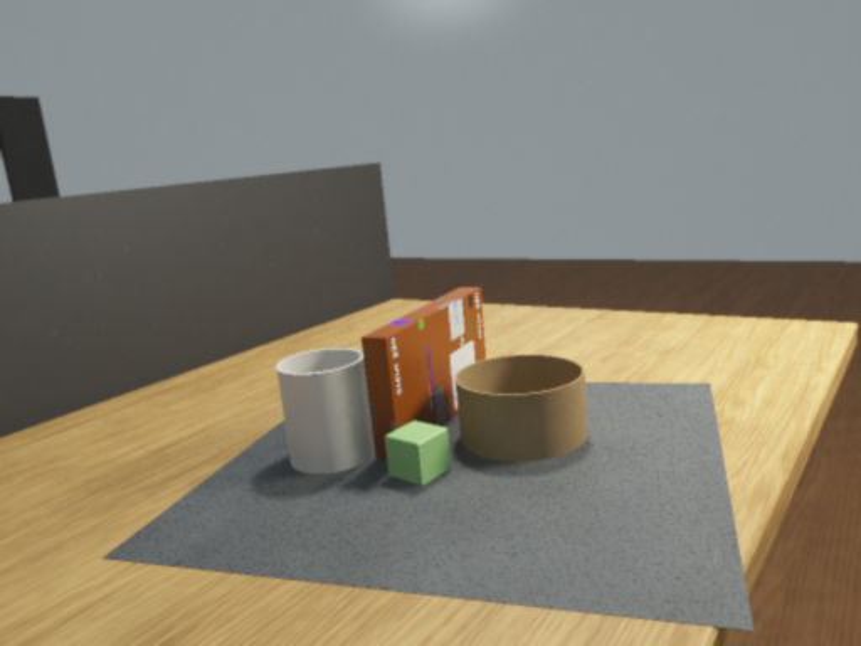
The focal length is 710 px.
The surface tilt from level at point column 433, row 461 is 90°.
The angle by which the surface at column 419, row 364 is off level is 90°.
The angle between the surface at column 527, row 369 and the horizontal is 90°.
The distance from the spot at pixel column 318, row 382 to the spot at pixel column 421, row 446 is 4 inches.
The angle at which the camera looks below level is 13°.
